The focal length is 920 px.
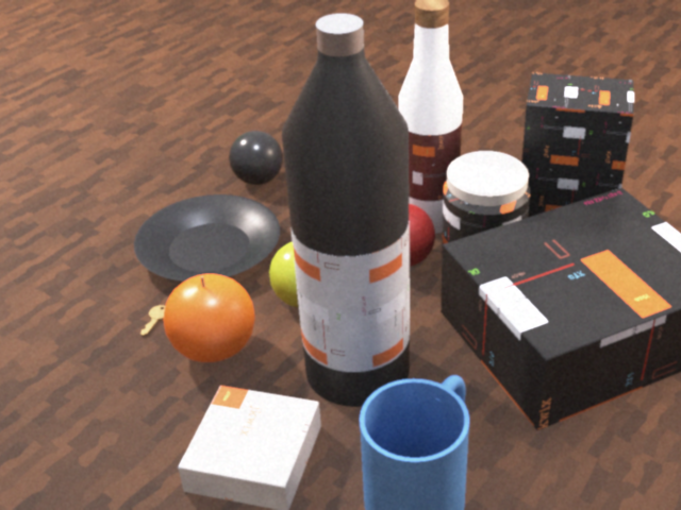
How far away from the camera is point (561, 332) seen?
2.273 ft

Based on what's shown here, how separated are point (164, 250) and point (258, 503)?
32.6 centimetres

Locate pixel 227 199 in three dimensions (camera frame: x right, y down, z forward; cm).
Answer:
(-11.7, -5.8, 96.5)

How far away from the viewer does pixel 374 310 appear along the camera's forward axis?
68.9 cm

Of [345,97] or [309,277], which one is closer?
[345,97]

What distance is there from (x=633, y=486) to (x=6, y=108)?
0.882 meters

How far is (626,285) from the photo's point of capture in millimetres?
732

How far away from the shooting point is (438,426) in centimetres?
66.7

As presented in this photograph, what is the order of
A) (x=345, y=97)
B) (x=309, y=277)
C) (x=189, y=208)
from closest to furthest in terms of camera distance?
(x=345, y=97)
(x=309, y=277)
(x=189, y=208)

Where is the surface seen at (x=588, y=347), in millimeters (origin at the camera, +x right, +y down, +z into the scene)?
(186, 70, 684)

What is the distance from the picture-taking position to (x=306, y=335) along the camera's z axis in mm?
731

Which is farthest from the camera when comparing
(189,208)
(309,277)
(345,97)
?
(189,208)

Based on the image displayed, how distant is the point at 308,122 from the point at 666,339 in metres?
0.338

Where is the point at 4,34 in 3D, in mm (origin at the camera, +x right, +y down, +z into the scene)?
(-482, -318, 1354)

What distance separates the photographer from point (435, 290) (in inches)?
33.82

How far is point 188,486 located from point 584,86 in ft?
1.641

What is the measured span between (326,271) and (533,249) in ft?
0.670

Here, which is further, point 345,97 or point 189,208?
point 189,208

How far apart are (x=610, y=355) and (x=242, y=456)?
0.288 m

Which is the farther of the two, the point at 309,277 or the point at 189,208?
the point at 189,208

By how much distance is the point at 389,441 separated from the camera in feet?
2.231

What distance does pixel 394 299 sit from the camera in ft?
2.281

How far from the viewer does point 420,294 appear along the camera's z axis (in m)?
0.855
